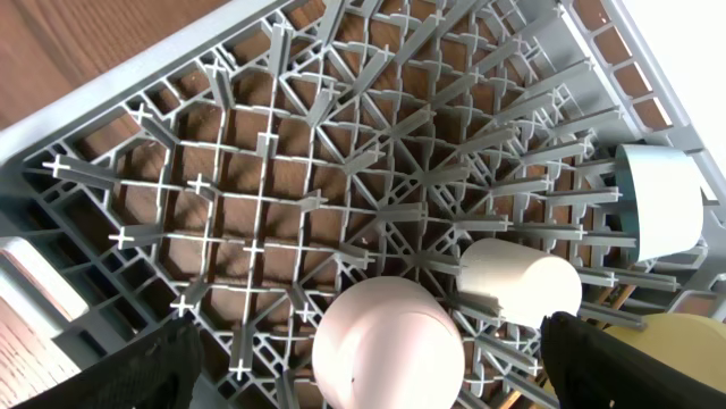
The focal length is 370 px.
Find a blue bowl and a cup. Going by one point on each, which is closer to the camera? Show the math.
Blue bowl: at (665, 205), depth ≈ 32.0 cm
Cup: at (516, 282), depth ≈ 28.6 cm
Compare the depths: 28.6 < 32.0
Closer to the camera: cup
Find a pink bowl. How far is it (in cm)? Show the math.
Location: (386, 348)
Opposite edges: (313, 342), (462, 342)
Apparent size = 462 − 313 = 149 px
Real size ≈ 11.1 cm
Distance = focal length × real size / apparent size = 370 × 11.1 / 149 = 27.6 cm
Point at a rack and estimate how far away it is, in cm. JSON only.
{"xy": [227, 205], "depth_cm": 31.5}
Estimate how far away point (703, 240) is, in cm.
37.7
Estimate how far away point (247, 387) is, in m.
0.306
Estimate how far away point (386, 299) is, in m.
0.266
